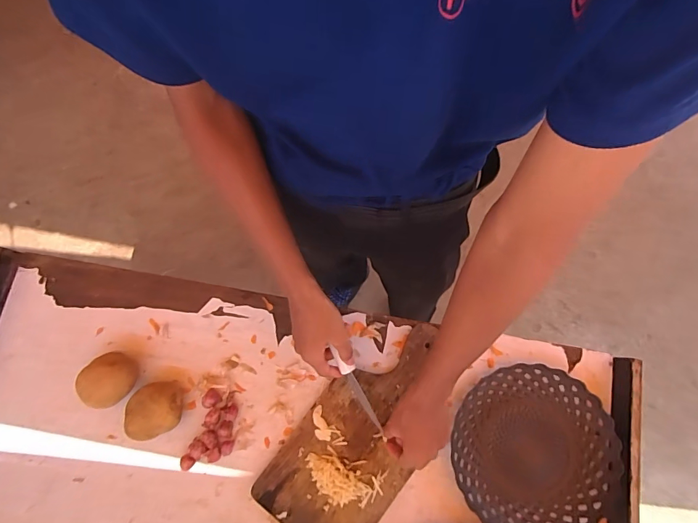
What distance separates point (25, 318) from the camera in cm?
62.5

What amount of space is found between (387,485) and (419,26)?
55.9 cm

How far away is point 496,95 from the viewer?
25.8 cm

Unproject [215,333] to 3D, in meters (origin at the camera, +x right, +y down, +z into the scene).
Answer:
(-0.206, 0.111, 0.618)

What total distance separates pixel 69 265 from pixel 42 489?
32.1 cm

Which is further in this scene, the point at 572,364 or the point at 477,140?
the point at 572,364

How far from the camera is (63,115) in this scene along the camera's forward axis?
5.365 ft

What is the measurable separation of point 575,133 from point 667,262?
165.0 cm

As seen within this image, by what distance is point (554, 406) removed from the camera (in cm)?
59.8

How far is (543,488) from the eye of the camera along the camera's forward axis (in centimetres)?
57.7

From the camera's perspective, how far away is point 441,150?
0.356 m

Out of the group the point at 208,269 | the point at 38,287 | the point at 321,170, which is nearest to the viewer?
the point at 321,170

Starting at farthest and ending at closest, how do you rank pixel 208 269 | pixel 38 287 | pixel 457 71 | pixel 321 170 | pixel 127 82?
pixel 127 82, pixel 208 269, pixel 38 287, pixel 321 170, pixel 457 71

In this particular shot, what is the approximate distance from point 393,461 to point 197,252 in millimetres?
1078

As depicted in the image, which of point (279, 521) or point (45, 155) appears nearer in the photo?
point (279, 521)

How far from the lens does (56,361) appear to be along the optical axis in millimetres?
603

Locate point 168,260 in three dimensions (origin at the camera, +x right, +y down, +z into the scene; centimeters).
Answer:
(-64.1, -0.3, 141.5)

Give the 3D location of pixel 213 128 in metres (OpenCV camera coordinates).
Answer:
(-0.135, -0.132, 0.398)

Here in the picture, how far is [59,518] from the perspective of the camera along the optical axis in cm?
56.2

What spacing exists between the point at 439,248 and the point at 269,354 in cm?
30.2

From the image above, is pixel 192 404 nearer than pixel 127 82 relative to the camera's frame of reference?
Yes

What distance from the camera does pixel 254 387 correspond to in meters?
0.603

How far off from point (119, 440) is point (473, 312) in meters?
0.547
